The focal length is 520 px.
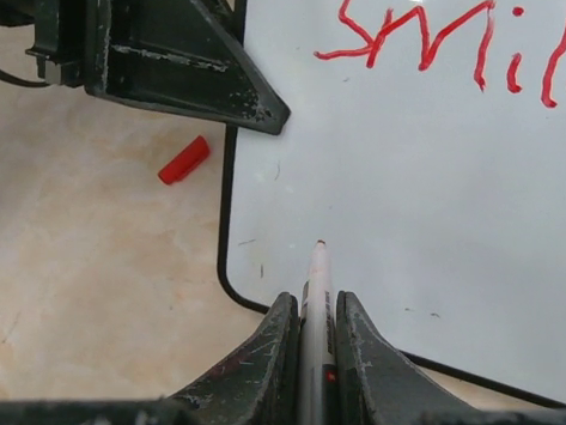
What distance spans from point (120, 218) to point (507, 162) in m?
0.254

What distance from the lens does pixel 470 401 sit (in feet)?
0.846

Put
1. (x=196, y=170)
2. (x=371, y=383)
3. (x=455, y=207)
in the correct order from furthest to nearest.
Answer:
1. (x=196, y=170)
2. (x=455, y=207)
3. (x=371, y=383)

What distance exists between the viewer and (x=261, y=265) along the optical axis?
280mm

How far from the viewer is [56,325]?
12.80 inches

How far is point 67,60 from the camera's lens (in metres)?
0.224

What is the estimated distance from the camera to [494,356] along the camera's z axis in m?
0.246

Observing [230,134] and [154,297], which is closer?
[230,134]

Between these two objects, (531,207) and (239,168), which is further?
(239,168)

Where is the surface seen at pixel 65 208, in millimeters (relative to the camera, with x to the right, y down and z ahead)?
(-148, -2, 370)

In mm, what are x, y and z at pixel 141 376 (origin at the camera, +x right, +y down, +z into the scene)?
(-80, 94, 302)

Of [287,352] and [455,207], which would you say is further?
[455,207]

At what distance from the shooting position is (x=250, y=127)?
0.796 ft

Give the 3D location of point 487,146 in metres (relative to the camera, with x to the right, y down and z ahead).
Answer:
(0.088, -0.028, 0.214)

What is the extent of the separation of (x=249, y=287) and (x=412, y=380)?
0.696 ft

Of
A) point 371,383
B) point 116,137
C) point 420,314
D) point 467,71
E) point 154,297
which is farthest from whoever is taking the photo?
point 116,137

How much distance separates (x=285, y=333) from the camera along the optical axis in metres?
0.106

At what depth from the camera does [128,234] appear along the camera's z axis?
0.354m

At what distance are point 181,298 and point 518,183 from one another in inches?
8.18

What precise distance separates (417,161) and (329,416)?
0.500 feet

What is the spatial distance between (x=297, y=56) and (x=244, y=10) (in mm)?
31

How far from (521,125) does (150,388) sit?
0.238 metres

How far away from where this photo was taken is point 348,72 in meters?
0.224
